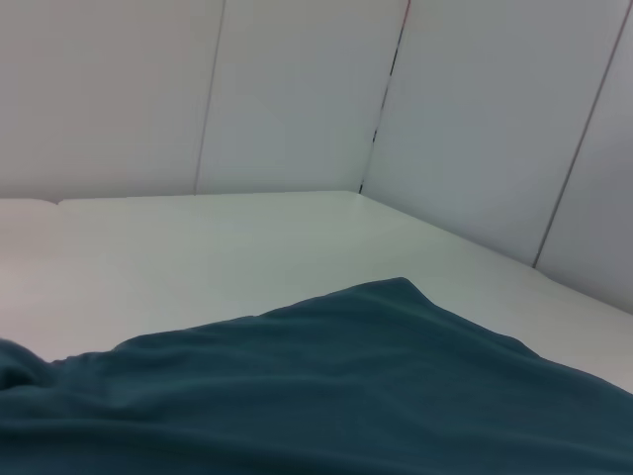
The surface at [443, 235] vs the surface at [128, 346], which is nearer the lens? surface at [128, 346]
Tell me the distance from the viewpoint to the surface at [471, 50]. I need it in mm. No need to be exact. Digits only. 1020
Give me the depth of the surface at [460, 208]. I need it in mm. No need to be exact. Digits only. 1052
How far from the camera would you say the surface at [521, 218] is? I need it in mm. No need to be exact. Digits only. 971
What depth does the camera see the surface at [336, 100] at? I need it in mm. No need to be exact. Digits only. 1081
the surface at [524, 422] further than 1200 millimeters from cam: no
